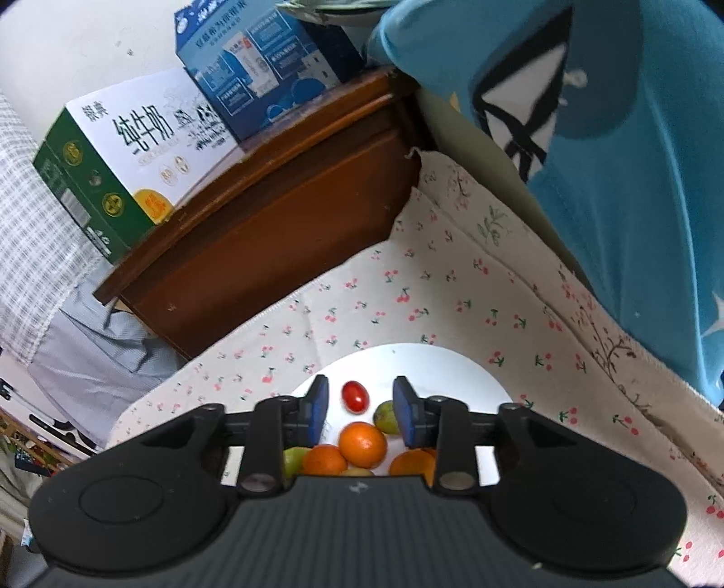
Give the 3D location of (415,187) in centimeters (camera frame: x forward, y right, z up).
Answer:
(34.6, 6.2, 12.5)

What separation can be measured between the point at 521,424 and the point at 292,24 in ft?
1.73

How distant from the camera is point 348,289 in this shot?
350mm

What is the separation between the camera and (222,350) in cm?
39.2

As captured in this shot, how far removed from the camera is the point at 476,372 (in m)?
0.20

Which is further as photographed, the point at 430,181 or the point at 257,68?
the point at 257,68

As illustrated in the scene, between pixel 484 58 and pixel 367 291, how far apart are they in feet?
0.81

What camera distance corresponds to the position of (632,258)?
0.277ft

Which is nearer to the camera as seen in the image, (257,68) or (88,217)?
(88,217)

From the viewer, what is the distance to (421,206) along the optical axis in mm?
323

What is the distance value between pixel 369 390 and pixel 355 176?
8.51 inches

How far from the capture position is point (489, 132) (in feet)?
0.50

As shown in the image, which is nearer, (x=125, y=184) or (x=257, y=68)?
(x=125, y=184)

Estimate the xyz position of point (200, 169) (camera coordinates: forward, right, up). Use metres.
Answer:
(0.435, -0.233, 0.198)

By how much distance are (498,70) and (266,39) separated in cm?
44.2

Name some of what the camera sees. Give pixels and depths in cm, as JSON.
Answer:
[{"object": "plate", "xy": [457, 369], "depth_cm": 21.3}, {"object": "boxes", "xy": [136, 149], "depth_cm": 31.7}, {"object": "tablecloth", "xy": [453, 290], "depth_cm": 27.7}, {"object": "cabinet", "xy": [290, 190], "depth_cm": 33.7}, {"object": "cherry tomato", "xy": [354, 397], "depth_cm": 23.3}]

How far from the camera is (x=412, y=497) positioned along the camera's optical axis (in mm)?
52

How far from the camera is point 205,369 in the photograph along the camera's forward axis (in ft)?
1.26
